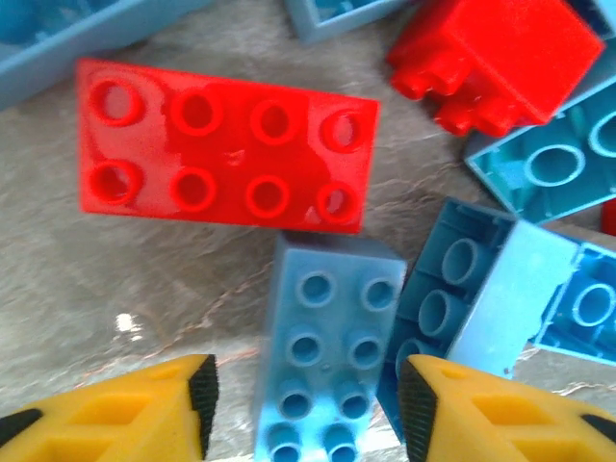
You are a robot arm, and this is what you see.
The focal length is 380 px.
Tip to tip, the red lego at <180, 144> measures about 62 millimetres.
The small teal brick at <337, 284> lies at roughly 94 millimetres from the camera.
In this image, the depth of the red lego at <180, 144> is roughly 81 millimetres.
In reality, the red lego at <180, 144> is 31 millimetres wide.
